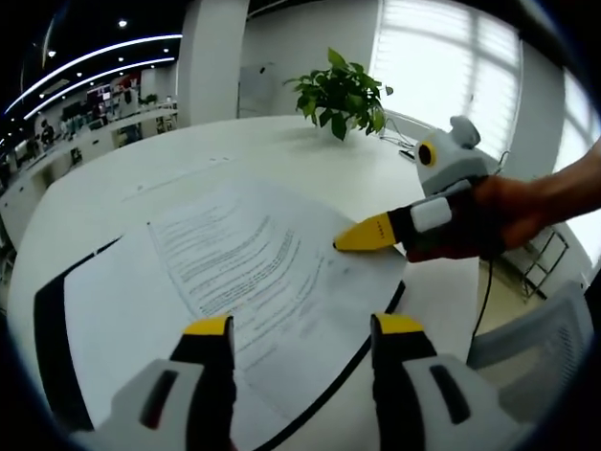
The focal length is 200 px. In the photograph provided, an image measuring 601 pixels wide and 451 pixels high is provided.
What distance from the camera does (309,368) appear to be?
131 mm

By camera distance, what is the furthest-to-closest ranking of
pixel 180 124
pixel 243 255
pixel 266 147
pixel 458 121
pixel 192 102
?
pixel 180 124
pixel 192 102
pixel 266 147
pixel 243 255
pixel 458 121

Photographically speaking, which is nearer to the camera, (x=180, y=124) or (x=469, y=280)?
(x=469, y=280)

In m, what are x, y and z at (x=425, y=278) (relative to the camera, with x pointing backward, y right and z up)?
(-0.232, 0.171, -0.072)

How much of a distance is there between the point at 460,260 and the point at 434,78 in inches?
89.67

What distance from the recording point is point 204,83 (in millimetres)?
1904

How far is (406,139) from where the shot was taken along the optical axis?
129.0cm

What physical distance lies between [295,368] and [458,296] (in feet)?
0.789

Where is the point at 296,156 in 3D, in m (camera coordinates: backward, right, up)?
(-0.531, -0.012, 0.189)

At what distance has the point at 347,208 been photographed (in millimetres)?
346

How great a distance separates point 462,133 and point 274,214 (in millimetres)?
261

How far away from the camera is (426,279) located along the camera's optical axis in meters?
0.231

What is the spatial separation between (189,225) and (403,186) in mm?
490

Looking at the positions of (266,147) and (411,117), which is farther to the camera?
(411,117)

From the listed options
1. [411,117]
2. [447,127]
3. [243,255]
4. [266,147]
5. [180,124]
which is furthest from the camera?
[180,124]

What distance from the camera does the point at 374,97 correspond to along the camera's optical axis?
628 millimetres

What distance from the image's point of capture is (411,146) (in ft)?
3.455

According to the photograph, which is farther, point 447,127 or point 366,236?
point 447,127

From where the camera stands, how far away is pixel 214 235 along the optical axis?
0.239m

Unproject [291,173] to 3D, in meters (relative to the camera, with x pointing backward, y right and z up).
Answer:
(-0.432, -0.020, 0.113)

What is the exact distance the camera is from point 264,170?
0.429 meters

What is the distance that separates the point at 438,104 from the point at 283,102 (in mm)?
2101
